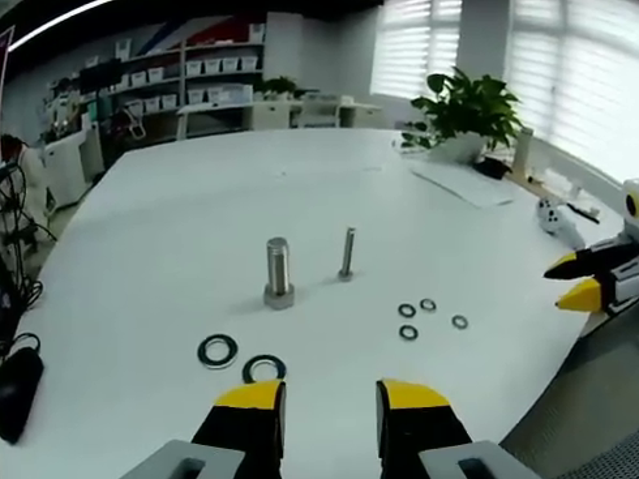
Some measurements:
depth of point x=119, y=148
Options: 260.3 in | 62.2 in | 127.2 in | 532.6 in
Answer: 127.2 in
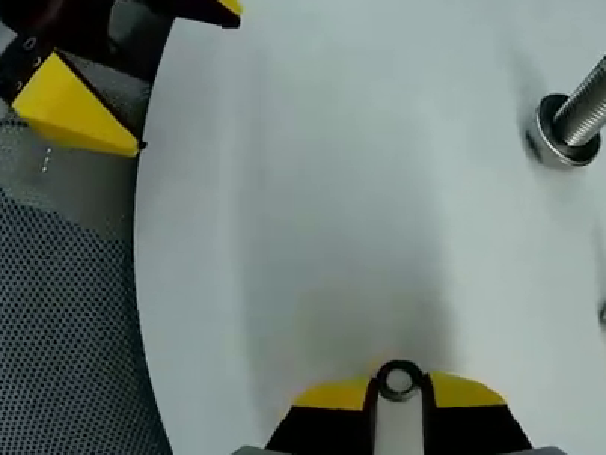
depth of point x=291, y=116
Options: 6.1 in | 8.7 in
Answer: 6.1 in
